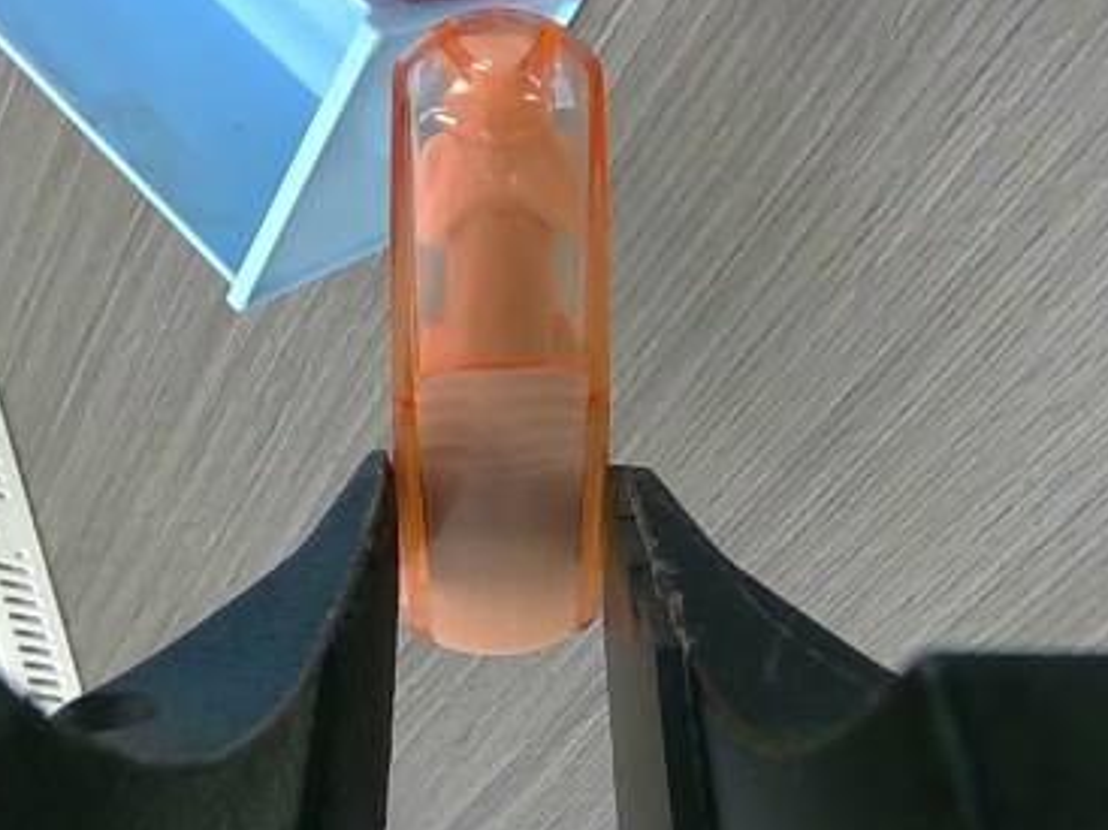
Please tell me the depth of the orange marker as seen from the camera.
123 millimeters

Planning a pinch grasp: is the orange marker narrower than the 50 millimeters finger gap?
Yes

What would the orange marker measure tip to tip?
76 millimeters

